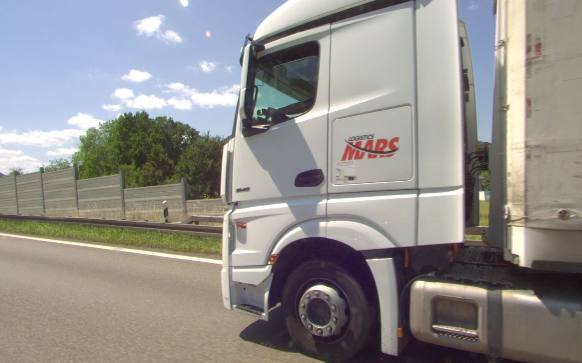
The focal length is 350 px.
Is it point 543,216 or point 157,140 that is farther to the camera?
point 157,140

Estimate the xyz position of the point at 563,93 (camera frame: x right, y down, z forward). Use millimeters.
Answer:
(1785, -553, 2308)

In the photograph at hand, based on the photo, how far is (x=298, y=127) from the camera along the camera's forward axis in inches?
133

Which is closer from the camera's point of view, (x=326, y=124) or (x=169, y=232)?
(x=326, y=124)

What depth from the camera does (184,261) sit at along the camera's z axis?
8433 mm

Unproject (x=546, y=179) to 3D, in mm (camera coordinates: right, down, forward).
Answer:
(1752, -11, 2396)

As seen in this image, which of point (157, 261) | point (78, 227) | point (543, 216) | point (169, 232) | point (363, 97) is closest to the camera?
point (543, 216)

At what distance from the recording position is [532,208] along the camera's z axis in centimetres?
304

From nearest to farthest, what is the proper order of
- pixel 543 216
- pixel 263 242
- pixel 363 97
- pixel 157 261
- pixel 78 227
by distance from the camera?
pixel 543 216, pixel 363 97, pixel 263 242, pixel 157 261, pixel 78 227

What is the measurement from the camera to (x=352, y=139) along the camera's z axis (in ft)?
10.1

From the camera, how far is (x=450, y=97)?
2740 mm

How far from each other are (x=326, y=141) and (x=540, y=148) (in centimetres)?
162

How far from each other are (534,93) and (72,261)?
375 inches

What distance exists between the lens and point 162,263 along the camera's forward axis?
26.7ft

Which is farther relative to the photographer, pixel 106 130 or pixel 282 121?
pixel 106 130

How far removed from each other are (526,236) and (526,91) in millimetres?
1261

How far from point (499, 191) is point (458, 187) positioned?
303 mm

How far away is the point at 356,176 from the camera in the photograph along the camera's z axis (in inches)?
121

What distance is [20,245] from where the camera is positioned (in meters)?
11.4

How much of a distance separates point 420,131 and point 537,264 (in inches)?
85.8

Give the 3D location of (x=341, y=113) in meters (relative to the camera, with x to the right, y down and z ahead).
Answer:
(0.45, -0.58, 3.16)

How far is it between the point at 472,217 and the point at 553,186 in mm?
534

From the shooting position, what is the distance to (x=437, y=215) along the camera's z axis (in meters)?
2.71
